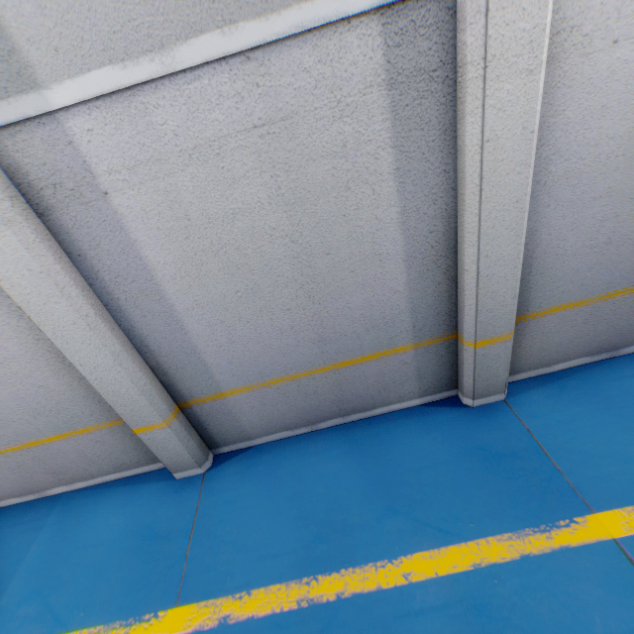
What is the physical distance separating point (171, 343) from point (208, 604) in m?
2.54

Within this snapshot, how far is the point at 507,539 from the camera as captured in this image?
287 cm

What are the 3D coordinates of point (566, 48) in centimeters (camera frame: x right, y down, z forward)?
(182, -196, 231)

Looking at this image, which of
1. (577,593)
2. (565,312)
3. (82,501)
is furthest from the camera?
(82,501)

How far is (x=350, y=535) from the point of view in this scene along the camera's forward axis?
320 centimetres

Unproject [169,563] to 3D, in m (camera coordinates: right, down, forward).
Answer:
(-1.58, 2.65, 3.41)

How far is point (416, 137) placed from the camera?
2.53 meters

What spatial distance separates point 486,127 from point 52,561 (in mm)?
6288

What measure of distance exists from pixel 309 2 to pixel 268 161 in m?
0.99

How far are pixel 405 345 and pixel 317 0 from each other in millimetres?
3058

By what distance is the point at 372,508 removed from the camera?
3.35m

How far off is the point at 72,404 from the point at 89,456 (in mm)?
969

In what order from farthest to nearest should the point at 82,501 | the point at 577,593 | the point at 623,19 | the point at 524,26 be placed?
the point at 82,501, the point at 577,593, the point at 623,19, the point at 524,26

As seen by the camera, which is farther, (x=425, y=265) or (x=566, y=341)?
(x=566, y=341)

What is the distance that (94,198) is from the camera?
2545mm

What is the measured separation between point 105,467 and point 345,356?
3.64m

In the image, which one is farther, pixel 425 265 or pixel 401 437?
pixel 401 437

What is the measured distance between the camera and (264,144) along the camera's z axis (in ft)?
8.06

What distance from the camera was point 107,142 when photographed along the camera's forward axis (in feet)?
7.72

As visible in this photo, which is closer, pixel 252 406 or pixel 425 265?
pixel 425 265

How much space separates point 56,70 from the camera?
2.11 meters

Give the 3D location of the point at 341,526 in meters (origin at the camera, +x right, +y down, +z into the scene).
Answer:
(0.25, 2.17, 3.29)

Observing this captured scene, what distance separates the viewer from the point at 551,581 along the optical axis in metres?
2.58
